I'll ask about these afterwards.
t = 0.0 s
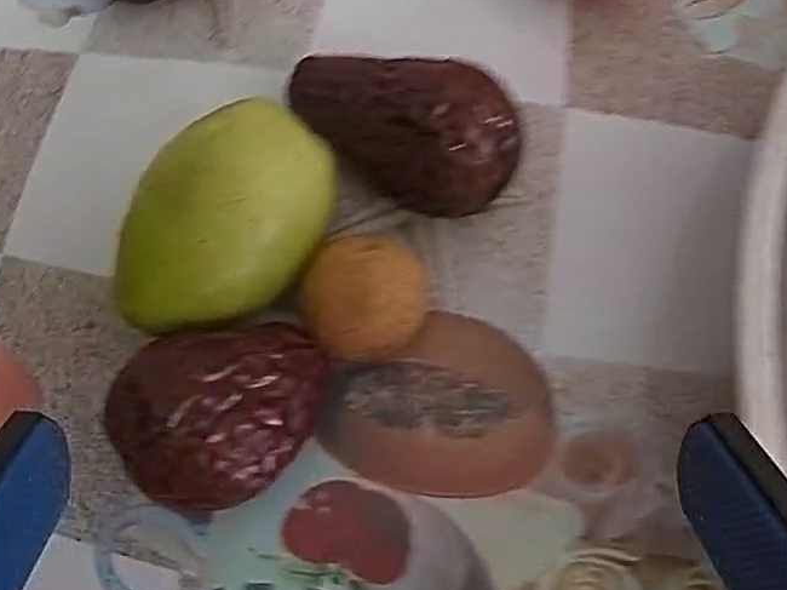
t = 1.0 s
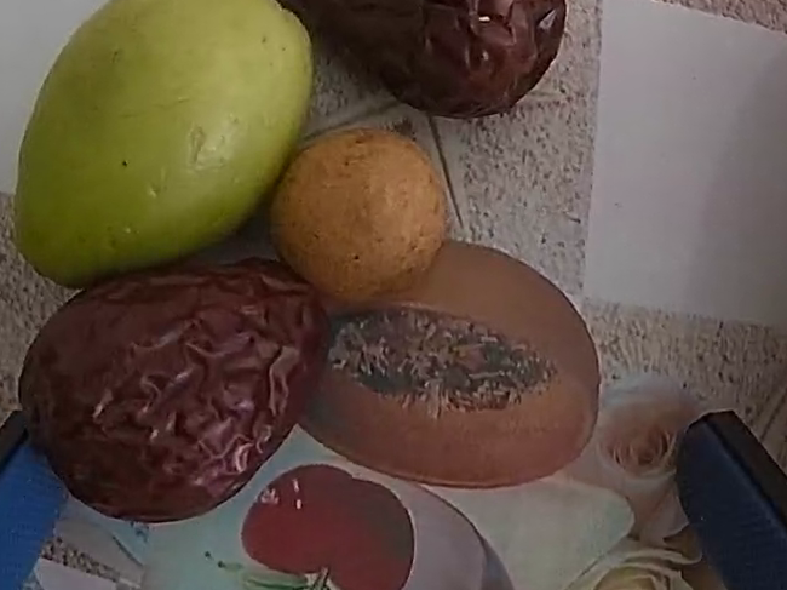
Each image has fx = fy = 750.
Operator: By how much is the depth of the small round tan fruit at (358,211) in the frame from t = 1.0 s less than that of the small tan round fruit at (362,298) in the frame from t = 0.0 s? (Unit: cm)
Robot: 3.9
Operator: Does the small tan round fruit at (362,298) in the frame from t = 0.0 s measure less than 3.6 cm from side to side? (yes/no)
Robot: Yes
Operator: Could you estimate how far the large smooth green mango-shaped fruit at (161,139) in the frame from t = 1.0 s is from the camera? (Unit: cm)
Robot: 9.4
